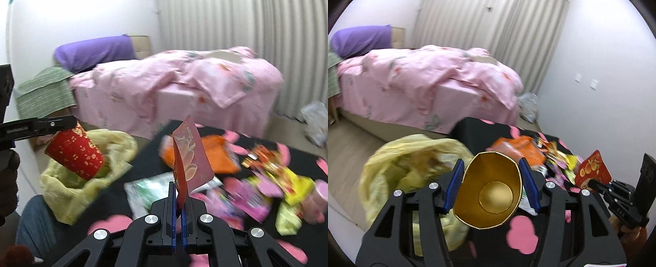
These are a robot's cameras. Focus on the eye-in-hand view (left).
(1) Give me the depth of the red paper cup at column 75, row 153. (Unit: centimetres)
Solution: 21.9 cm
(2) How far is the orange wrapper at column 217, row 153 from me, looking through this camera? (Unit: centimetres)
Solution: 30.6 cm
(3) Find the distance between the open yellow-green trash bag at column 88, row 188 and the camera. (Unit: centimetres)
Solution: 29.2 cm
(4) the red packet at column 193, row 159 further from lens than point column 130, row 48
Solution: No
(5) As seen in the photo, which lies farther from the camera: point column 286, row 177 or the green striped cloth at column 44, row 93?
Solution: The green striped cloth at column 44, row 93
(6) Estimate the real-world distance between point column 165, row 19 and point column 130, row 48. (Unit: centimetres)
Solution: 95.9 cm
